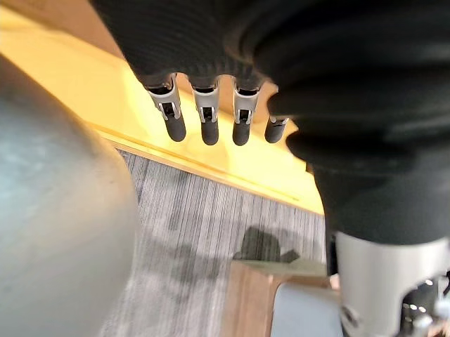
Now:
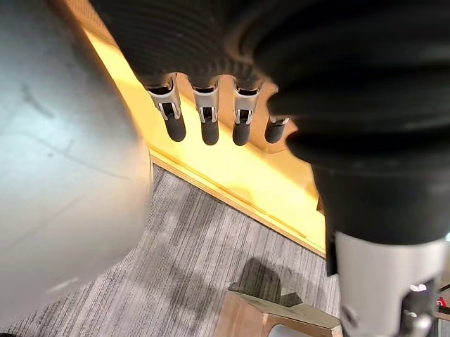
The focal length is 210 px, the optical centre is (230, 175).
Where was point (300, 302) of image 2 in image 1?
[298, 256]
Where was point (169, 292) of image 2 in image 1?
[178, 273]
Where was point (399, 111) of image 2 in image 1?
on the gripper
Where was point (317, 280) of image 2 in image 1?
[311, 235]
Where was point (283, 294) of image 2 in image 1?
[282, 253]
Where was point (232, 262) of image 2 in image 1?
[232, 234]
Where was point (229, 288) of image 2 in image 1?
[233, 258]
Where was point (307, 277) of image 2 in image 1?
[302, 234]
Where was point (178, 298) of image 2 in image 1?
[187, 276]
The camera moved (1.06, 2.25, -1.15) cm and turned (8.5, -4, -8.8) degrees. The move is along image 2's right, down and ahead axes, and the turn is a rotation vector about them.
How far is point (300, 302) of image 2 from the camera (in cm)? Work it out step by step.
In image 1: (298, 256)
Lens distortion: small
Corrected for the turn = (298, 256) rotated by (-8.5, 4, 8.8) degrees = (303, 309)
Shift in y = 309 - 302 = 7 px, too small to triangulate
Estimated depth: about 83.0 cm
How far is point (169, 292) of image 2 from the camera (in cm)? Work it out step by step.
In image 1: (178, 273)
Lens distortion: small
Corrected for the turn = (178, 273) rotated by (-8.5, 4, 8.8) degrees = (172, 303)
Shift in y = 303 - 292 = 11 px
Pixels from centre = 303 - 175 = 128 px
Depth = (focal length * move down - pixels from centre * move ahead) / shift = (210 * 2.25 - 128 * (-1.15)) / 11 = (472.5 - (-147.2)) / 11 = 619.7 / 11 = 56.3 cm
